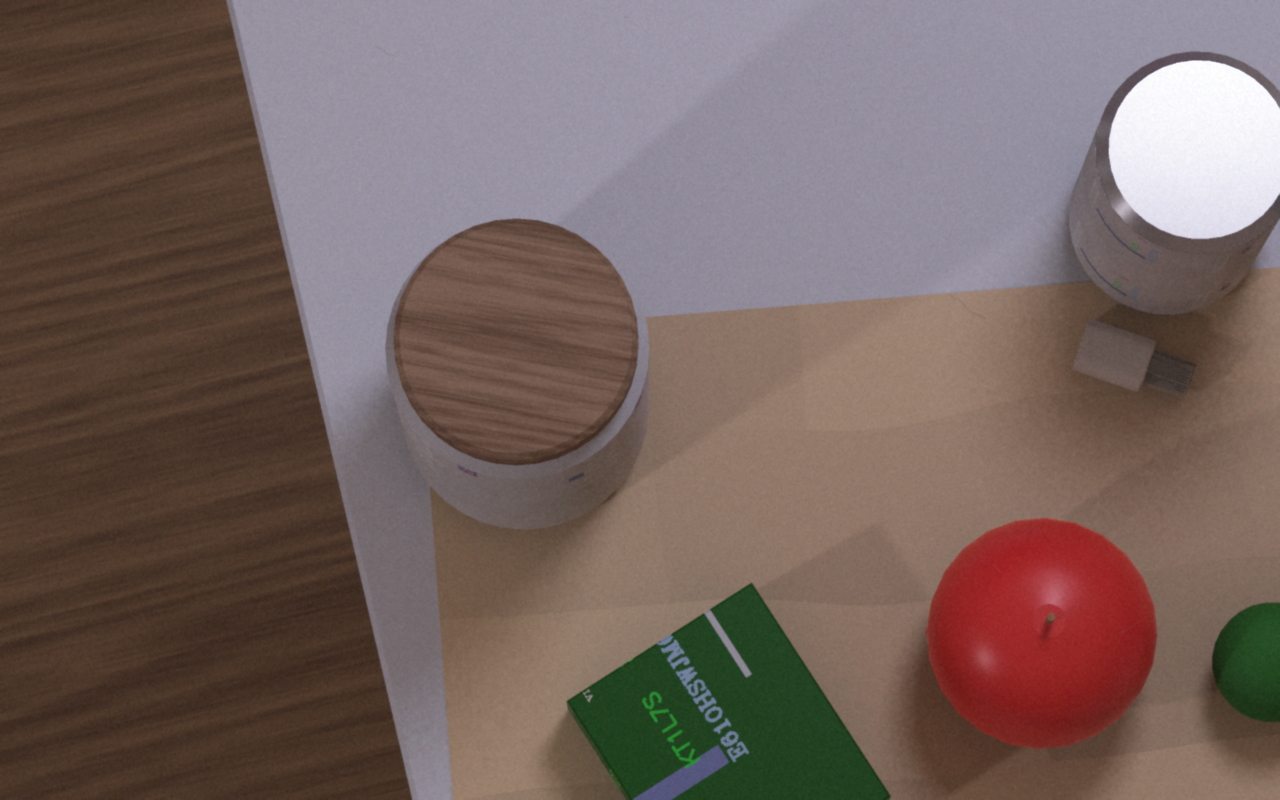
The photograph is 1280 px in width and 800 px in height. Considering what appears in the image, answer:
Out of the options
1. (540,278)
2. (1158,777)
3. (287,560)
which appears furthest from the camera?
(287,560)

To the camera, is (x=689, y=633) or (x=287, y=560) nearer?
(x=689, y=633)

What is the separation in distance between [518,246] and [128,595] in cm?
93.6

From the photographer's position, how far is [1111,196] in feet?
5.910

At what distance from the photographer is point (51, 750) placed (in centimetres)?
266.4

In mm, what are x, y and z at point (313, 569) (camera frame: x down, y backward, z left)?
(80, -2678, 155)

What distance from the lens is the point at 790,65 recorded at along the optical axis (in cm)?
193.1

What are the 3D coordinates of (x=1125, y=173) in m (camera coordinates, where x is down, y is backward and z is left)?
(-0.072, -1.800, -0.155)

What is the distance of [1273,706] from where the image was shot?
6.114ft

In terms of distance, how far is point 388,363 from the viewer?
1.787 meters

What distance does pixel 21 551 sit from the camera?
267.9 cm

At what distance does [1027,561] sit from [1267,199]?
14.3cm

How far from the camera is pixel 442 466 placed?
5.939 ft

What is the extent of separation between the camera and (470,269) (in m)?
1.772

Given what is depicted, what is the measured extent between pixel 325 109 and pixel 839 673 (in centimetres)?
26.1

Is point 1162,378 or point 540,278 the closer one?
point 540,278

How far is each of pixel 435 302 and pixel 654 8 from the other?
0.674 ft
